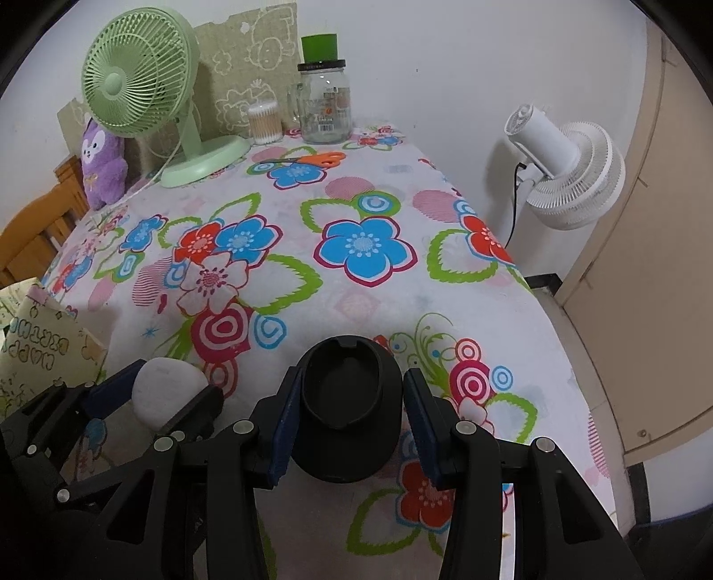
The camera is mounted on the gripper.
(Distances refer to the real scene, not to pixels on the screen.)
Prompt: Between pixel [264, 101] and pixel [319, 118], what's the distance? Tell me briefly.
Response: Looks like 135 mm.

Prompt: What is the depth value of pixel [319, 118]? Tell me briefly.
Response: The depth is 338 mm.

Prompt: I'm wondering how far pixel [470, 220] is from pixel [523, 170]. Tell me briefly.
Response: Looks like 375 mm.

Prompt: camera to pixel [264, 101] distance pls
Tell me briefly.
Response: About 365 mm from the camera.

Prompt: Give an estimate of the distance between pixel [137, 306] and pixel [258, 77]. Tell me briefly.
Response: I get 461 mm.

